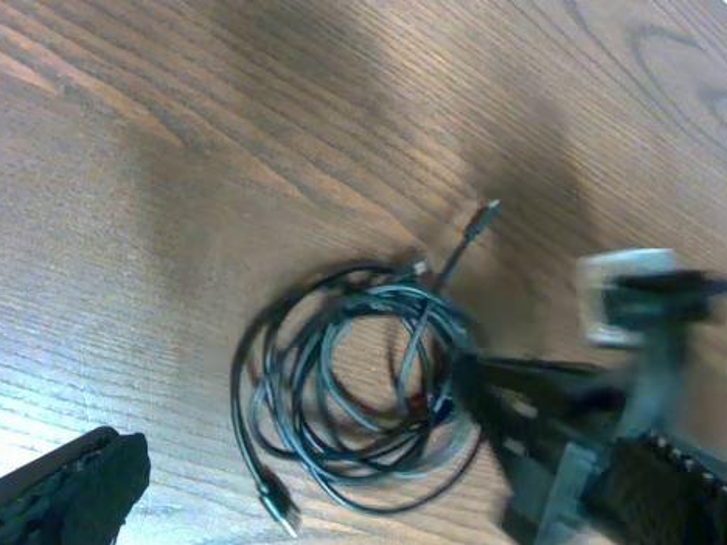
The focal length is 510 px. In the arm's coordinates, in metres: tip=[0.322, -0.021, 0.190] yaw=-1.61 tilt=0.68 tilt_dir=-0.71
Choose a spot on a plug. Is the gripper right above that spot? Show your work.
Plug: at (275, 497)
Spot straight below the gripper: (213, 361)
Offset right in the picture ~ 0.036 m
Offset up in the picture ~ -0.079 m
Picture right, in the arm's axes = (cos(yaw), sin(yaw)) = (cos(-1.61), sin(-1.61)) = (-0.039, -0.999)
Picture up, in the arm's axes = (-sin(yaw), cos(yaw)) = (0.999, -0.039)
Move = offset right * picture right + offset up * picture up = 0.036 * (-0.039, -0.999) + (-0.079) * (0.999, -0.039) = (-0.080, -0.033) m
Goal = tip + move = (0.322, -0.021) + (-0.080, -0.033) = (0.242, -0.054) m
Distance to move = sqrt((-0.080)**2 + (-0.033)**2) = 0.087 m
Lined up (within 0.02 m)? 0.087 >= 0.02, so no
